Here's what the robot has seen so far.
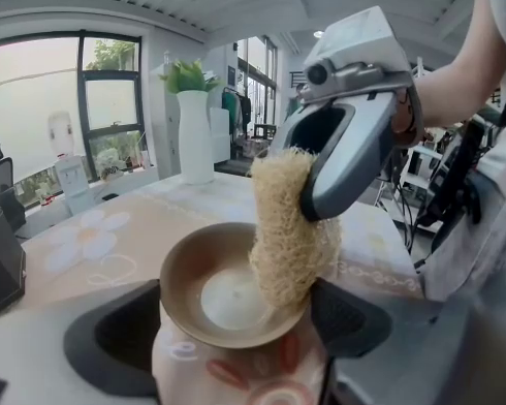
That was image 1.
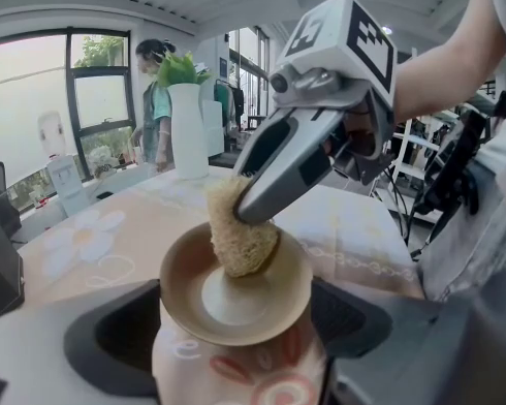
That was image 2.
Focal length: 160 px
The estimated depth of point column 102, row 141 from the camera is 62 in.
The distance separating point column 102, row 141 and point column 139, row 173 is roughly 29 in.
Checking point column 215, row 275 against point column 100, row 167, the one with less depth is point column 215, row 275.
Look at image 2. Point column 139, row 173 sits 79 in from the camera.
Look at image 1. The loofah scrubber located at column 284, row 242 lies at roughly 4 in from the camera.
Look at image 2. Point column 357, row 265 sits 6 in from the camera.
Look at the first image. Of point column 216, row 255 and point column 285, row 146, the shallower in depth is point column 285, row 146.
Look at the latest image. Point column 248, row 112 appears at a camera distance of 200 in.
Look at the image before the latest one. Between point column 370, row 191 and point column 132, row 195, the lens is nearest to point column 132, row 195.
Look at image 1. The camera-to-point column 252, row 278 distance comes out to 6 in.
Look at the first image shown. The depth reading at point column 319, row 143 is 5 in.
